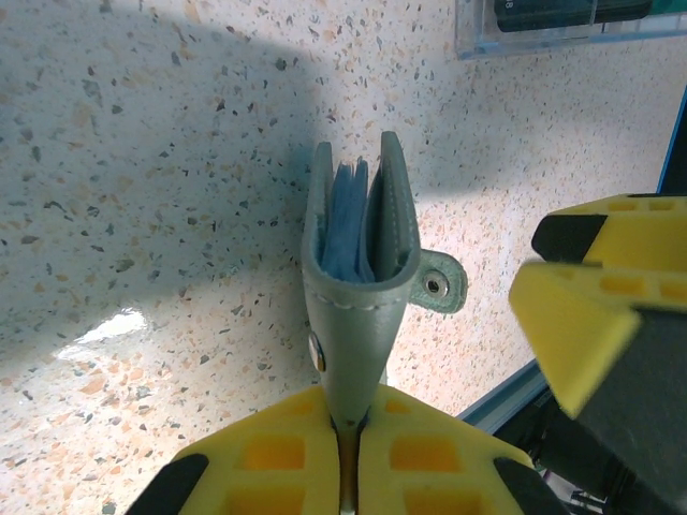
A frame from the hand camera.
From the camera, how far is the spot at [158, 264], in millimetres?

111 millimetres

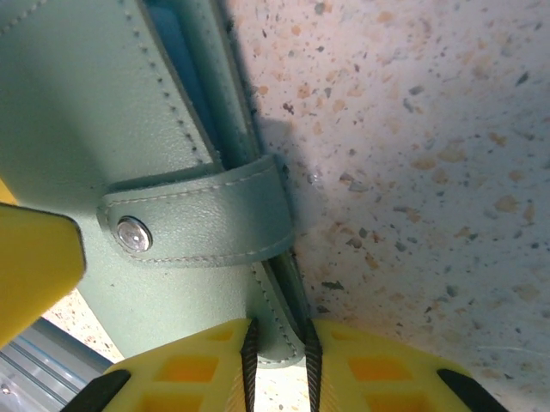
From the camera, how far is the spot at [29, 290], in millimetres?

63 millimetres

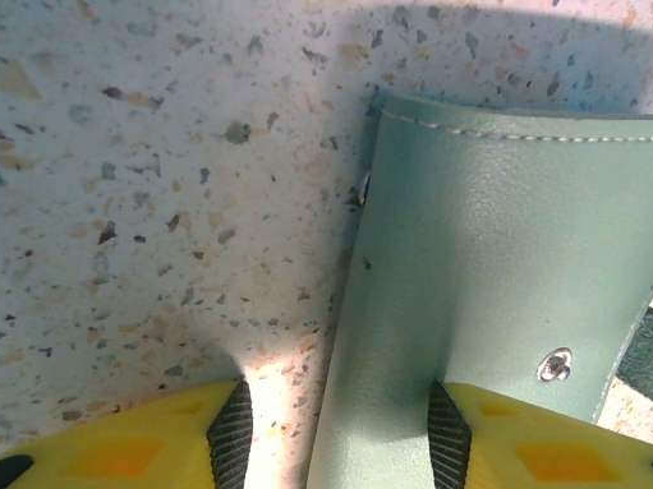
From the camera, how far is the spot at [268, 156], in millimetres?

75 millimetres

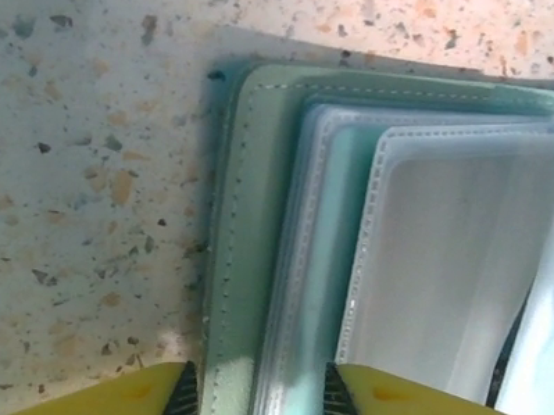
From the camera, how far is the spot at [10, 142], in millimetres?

74 millimetres

